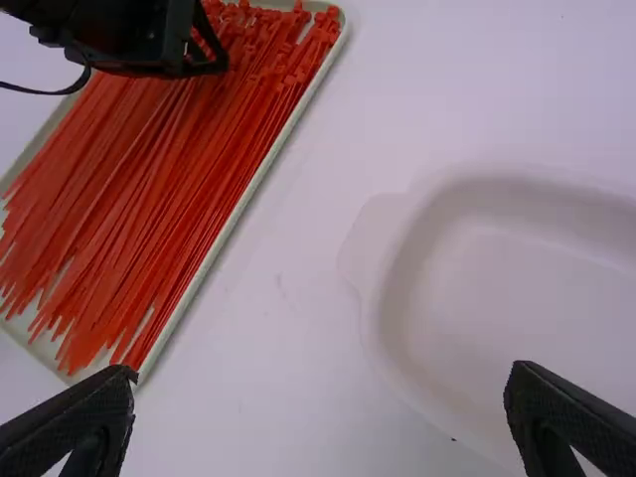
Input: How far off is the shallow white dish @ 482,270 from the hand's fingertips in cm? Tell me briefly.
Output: Approximately 17.2 cm.
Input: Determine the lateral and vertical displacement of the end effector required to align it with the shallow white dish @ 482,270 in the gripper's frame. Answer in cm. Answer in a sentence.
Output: It's 9.7 cm right and 4.5 cm down.
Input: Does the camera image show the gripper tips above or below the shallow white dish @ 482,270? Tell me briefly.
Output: In the camera image, the gripper tips are below the shallow white dish @ 482,270.
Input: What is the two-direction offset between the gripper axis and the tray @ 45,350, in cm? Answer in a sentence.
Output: Move 21.5 cm left and 13.4 cm down.
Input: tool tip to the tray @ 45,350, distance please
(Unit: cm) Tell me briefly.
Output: Around 30.1 cm, I'd say.
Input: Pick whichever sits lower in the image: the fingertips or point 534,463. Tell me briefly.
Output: In the image, point 534,463 appears lower than the fingertips.
